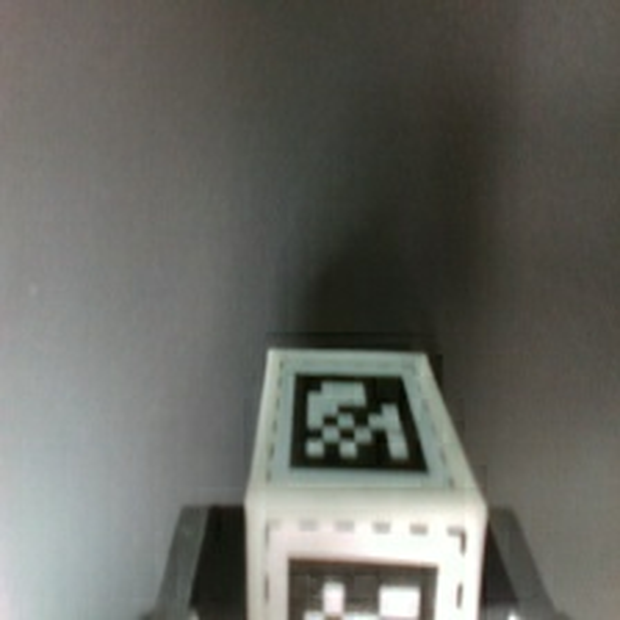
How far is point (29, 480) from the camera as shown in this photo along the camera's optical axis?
0.328 ft

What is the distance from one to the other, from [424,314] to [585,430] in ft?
0.118

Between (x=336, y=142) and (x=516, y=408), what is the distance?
0.048 m

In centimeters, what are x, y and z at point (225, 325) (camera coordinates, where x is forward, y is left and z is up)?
(9.1, 1.9, -0.2)

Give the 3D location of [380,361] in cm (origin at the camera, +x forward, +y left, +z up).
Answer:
(8.4, -1.3, -0.6)

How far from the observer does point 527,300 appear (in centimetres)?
8.6

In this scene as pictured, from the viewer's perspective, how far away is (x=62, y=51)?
0.084 m

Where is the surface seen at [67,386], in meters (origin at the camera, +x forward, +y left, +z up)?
(0.095, 0.054, -0.010)

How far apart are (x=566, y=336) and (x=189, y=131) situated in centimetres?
7.7

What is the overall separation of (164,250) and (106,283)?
0.013m

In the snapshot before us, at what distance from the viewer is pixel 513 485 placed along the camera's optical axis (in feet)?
0.305

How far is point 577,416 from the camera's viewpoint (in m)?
0.090

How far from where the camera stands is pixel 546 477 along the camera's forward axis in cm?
9.2

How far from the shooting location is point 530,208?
0.083 meters

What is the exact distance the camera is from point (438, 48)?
8.0 centimetres

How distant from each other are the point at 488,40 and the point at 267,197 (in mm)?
44

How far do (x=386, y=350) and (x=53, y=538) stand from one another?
80 mm

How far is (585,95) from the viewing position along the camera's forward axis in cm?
8.0
